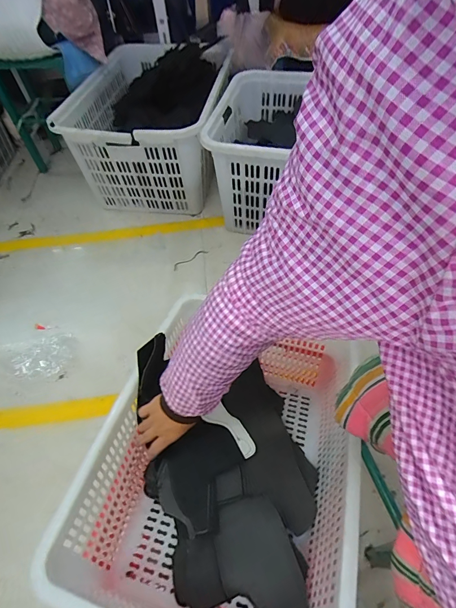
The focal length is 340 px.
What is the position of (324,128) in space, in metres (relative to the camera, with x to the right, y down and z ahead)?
(0.059, -0.107, 0.207)

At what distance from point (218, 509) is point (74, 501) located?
0.876 ft

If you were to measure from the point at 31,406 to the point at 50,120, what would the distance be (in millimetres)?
994

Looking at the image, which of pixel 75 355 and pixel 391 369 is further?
pixel 75 355

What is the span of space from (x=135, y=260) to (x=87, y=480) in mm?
942

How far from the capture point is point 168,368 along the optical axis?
494 mm

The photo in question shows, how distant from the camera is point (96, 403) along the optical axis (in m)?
0.986

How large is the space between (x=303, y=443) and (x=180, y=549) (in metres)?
0.331

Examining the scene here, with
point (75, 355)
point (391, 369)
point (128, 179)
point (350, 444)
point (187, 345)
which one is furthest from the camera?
point (128, 179)

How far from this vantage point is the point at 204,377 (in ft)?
1.478

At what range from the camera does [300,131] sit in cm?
22.0

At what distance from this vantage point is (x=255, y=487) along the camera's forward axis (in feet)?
2.226

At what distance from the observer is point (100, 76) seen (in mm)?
1470

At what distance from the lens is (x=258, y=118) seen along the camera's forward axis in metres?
1.416

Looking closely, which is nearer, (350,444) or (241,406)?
(350,444)

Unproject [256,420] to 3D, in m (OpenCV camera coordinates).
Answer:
(0.066, 0.271, 0.792)

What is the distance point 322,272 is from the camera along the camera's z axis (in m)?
0.259

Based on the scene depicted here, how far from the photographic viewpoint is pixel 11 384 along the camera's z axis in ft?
3.447

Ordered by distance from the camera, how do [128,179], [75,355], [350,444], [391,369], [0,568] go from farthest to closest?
[128,179], [75,355], [0,568], [350,444], [391,369]

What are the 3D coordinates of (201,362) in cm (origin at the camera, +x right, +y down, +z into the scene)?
(-3.4, 7.5, 43.7)

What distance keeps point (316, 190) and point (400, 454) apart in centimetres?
28.9

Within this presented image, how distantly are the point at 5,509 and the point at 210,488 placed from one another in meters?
0.566
